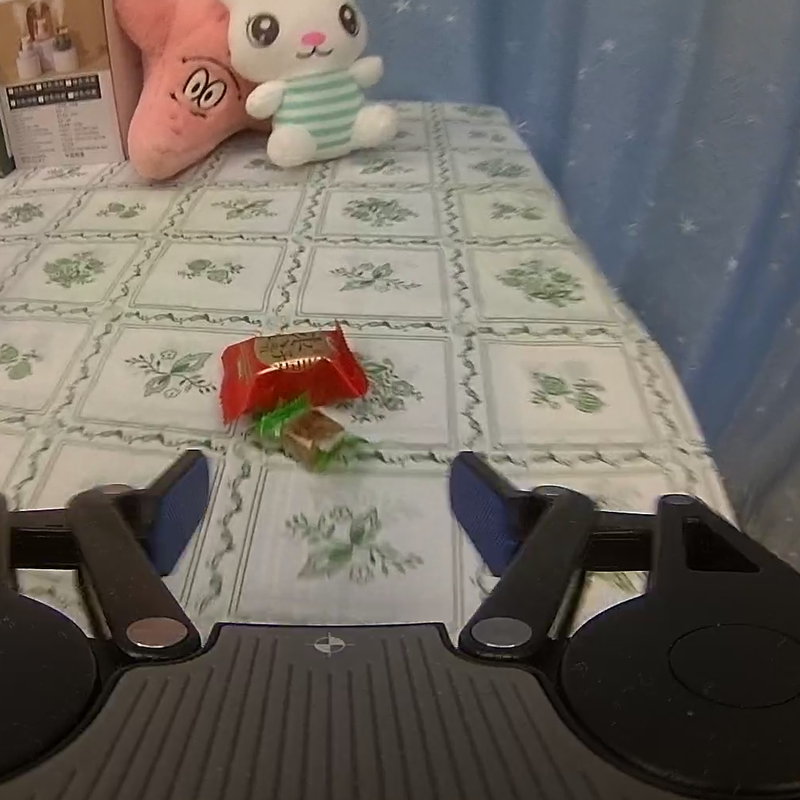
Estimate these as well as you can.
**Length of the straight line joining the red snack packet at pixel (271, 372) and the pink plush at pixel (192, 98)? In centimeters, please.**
33 cm.

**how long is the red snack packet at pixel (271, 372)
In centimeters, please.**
6 cm.

